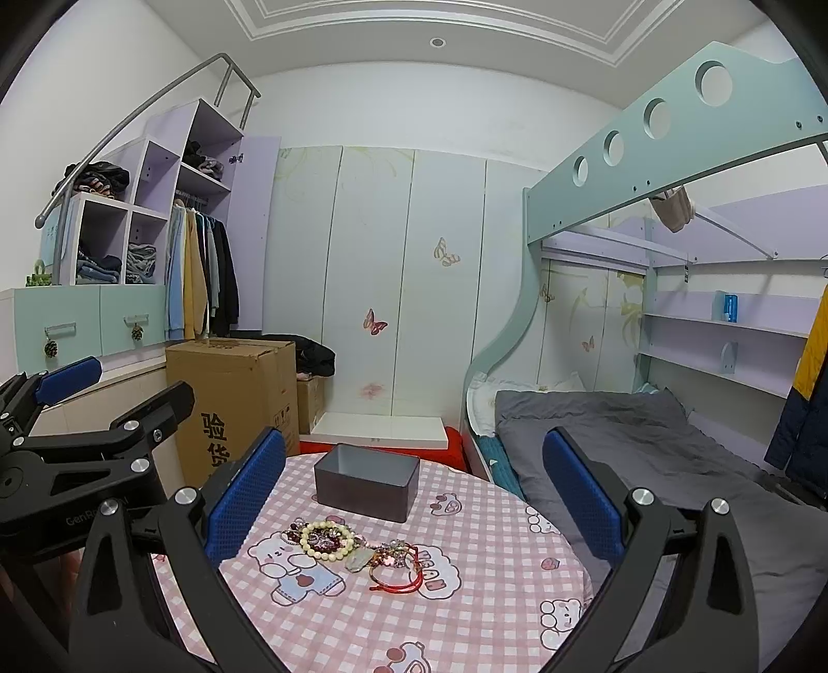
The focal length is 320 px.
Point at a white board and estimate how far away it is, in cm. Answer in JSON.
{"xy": [441, 267], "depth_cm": 158.5}
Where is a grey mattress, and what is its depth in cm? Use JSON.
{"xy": [642, 435], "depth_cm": 103.5}
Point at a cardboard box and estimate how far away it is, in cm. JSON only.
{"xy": [311, 391], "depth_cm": 137.9}
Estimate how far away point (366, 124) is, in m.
1.499
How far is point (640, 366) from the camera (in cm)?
162.4
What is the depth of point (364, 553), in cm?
32.4
